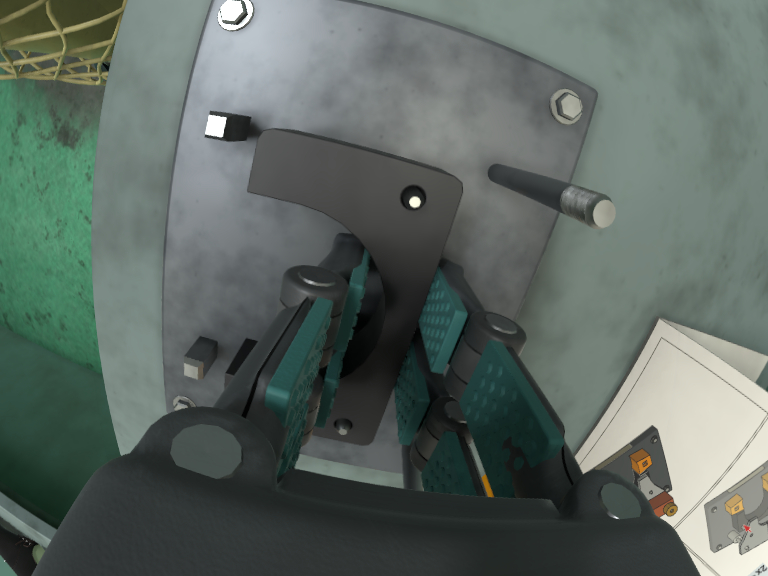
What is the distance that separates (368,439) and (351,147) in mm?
112

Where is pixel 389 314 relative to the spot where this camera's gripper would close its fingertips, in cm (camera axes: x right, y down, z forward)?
(0.2, -0.6, -0.4)

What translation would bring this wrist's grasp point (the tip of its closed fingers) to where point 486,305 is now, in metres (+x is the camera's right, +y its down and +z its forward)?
(0.047, -0.006, 0.037)

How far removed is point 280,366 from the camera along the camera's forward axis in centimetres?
5.5

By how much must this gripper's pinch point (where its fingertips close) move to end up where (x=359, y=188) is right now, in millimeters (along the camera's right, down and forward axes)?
(-7, -44, -20)

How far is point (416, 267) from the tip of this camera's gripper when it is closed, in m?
0.026

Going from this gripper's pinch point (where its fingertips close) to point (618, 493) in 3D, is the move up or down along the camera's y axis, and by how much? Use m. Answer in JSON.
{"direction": "down", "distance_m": 0.016}

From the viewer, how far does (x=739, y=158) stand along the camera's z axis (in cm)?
15.2

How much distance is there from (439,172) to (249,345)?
0.107 m

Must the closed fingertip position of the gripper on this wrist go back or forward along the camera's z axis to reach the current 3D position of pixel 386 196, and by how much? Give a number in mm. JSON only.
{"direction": "back", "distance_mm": 19}

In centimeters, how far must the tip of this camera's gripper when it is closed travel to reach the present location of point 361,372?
1.9

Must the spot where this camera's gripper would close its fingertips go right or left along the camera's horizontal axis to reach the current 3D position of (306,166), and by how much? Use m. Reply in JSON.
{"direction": "left", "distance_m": 0.022}

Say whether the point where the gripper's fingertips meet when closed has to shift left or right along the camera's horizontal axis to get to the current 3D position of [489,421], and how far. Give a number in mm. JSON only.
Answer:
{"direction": "right", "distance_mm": 23}

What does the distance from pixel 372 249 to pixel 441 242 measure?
2.1 cm

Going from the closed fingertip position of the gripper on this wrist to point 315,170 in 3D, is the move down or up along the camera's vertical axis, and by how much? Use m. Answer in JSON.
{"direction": "up", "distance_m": 0.049}

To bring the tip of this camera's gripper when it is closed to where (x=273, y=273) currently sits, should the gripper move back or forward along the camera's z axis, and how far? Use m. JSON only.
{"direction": "forward", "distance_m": 0.030}

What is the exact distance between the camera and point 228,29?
0.381 ft

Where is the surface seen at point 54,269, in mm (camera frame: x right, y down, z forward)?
(-1274, -72, 1060)

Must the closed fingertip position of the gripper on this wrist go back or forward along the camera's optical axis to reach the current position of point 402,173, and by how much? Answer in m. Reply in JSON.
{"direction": "back", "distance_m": 0.022}

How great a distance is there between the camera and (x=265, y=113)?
0.434ft
